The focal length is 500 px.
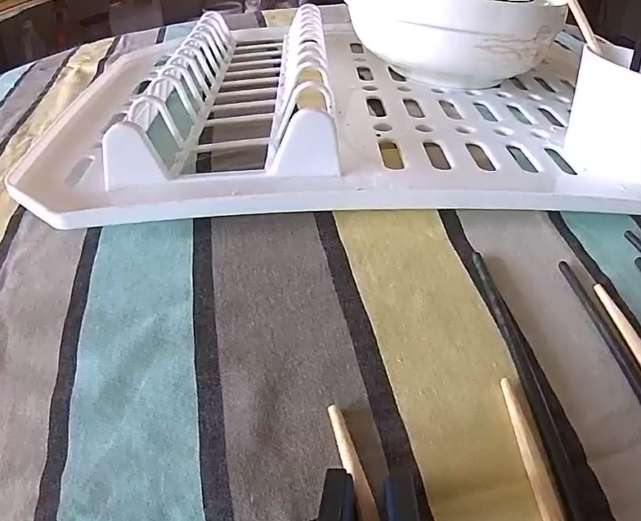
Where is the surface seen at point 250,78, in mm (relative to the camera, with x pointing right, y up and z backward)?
(-51, 131, -343)

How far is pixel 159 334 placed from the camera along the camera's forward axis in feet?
0.547

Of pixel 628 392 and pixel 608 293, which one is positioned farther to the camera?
pixel 608 293

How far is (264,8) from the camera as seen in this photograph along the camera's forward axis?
1448 millimetres

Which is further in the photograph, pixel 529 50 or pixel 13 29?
pixel 13 29

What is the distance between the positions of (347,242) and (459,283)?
0.047 metres

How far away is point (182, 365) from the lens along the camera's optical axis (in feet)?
0.513

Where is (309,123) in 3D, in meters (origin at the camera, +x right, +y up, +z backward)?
(-0.005, 0.058, -0.207)

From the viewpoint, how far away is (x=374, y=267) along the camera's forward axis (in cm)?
19.0

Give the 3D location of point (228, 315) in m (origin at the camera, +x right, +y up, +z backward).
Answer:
(-0.032, -0.018, -0.172)

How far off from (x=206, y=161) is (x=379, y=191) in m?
0.098

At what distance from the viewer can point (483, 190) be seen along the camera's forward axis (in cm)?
20.7

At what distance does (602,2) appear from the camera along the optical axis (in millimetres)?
2692

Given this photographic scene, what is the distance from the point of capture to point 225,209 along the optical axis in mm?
202

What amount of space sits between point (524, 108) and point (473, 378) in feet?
0.739

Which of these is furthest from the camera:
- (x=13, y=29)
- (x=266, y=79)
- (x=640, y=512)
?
(x=13, y=29)

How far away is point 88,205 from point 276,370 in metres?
0.117

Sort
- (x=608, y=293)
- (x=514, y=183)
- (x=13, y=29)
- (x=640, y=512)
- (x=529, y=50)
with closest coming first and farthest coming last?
(x=640, y=512), (x=608, y=293), (x=514, y=183), (x=529, y=50), (x=13, y=29)

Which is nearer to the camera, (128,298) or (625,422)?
(625,422)

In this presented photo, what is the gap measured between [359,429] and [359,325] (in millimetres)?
40

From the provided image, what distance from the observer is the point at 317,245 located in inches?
7.86

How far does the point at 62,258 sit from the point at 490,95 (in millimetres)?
277

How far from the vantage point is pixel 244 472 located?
0.418ft
